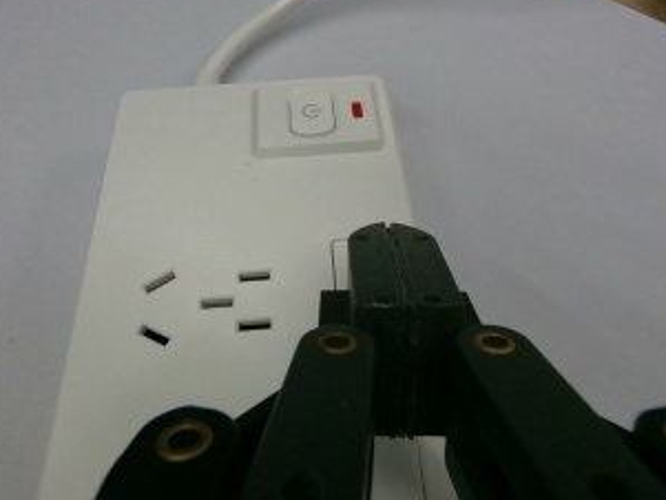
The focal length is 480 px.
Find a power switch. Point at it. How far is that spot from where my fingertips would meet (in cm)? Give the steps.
Where the fingertips would meet: pixel (384, 262), depth ~ 11.2 cm
Power switch: pixel (310, 105), depth ~ 14.4 cm
Forward = object depth - fingertip depth = 14.4 - 11.2 = 3.2 cm
Right of the fingertips ~ -2.0 cm
Down from the fingertips ~ -4.5 cm
Distance = sqrt(forward**2 + right**2 + down**2) = sqrt(3.2**2 + (-2.0)**2 + (-4.5)**2) = 5.9 cm
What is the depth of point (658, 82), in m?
0.189
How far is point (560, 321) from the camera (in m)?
0.138
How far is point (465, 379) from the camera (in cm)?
6.3
